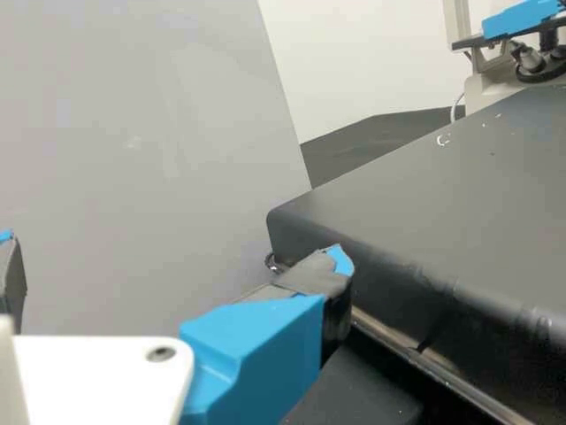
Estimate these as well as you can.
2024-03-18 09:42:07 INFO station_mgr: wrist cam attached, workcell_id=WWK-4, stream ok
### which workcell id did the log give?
The log gives the workcell id as WWK-4.

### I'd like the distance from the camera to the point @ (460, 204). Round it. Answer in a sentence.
It's roughly 22 cm from the lens.

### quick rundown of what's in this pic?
A blue, black and white gripper is in the foreground next to a large dark padded surface, with a grey panel on the left and part of some blue and black equipment at the top right.

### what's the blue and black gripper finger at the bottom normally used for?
It's normally used for gripping and holding objects.

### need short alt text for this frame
Wrist view of gripper beside a black padded surface

